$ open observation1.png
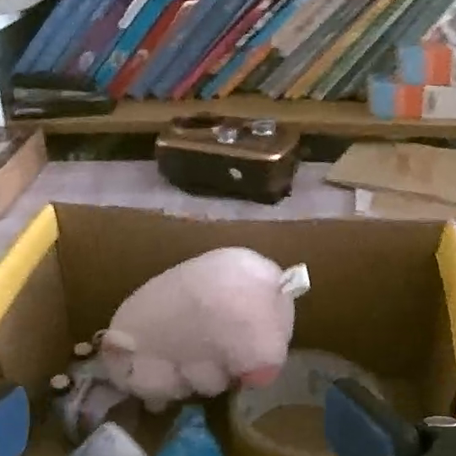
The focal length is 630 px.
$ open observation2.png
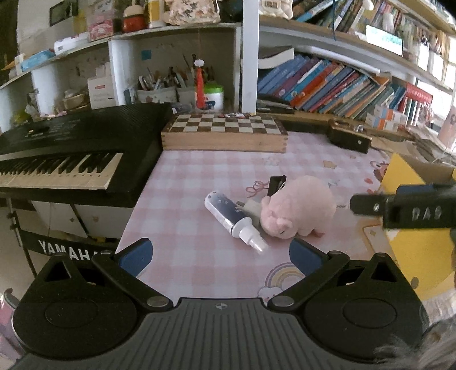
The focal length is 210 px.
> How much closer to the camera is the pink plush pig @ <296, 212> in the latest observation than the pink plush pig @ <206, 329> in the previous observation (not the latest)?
58 mm
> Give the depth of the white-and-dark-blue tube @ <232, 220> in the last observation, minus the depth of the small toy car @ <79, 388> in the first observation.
-74 mm
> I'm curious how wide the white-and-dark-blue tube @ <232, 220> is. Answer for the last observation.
34 mm
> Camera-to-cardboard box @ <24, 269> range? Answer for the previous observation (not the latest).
348 mm
